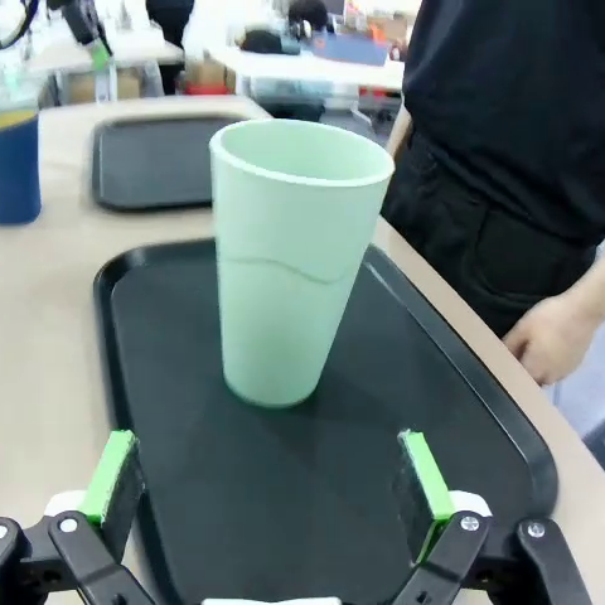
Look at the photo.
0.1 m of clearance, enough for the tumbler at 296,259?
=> yes
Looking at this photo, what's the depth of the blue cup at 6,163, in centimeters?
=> About 38.3 cm from the camera.
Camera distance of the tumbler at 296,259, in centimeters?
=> Somewhere near 21.3 cm.
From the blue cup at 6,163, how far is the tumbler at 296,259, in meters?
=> Approximately 0.344 m.
